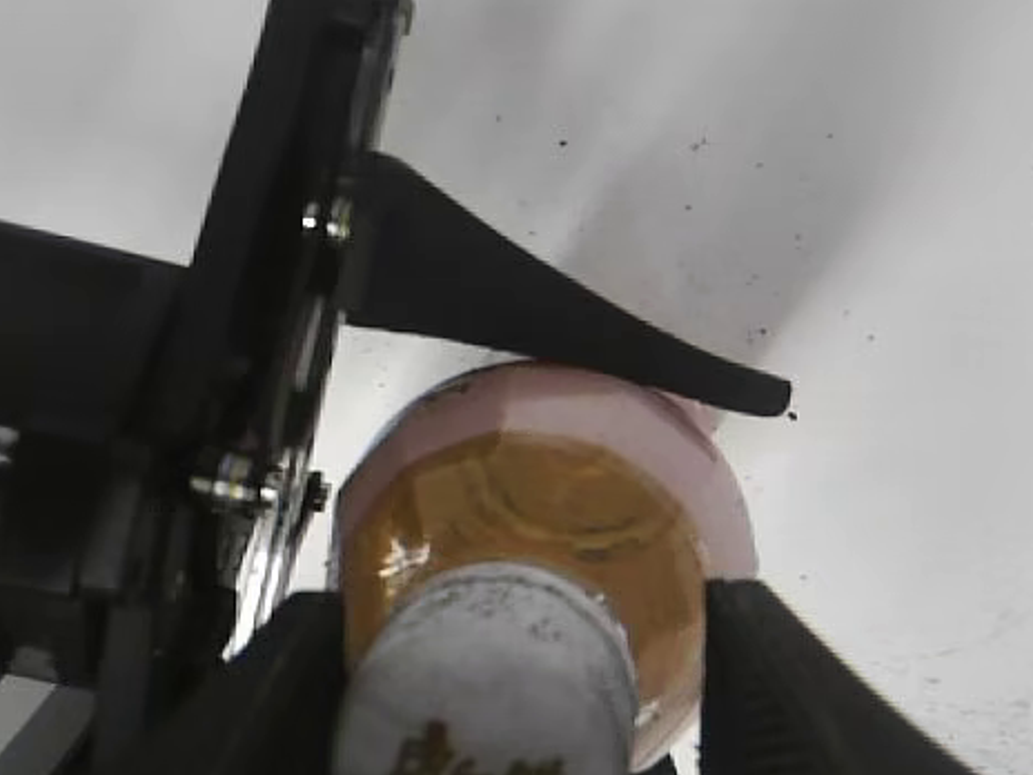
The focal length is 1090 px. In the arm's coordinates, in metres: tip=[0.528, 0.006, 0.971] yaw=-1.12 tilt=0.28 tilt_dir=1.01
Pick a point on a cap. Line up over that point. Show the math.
Cap: at (479, 762)
Spot straight below the gripper: (527, 668)
Offset right in the picture: about -0.001 m
Offset up in the picture: about 0.000 m
Picture right, in the arm's axes = (cos(yaw), sin(yaw)) = (cos(-1.12), sin(-1.12)) = (0.436, -0.900)
Picture up, in the arm's axes = (-sin(yaw), cos(yaw)) = (0.900, 0.436)
Move = offset right * picture right + offset up * picture up = -0.001 * (0.436, -0.900) + 0.000 * (0.900, 0.436) = (0.000, 0.001) m
Goal = tip + move = (0.528, 0.006) + (0.000, 0.001) = (0.528, 0.007) m
Distance to move = sqrt(0.000^2 + 0.001^2) = 0.001 m
Lined up to begin with (within 0.02 m)? 0.001 < 0.02, so yes
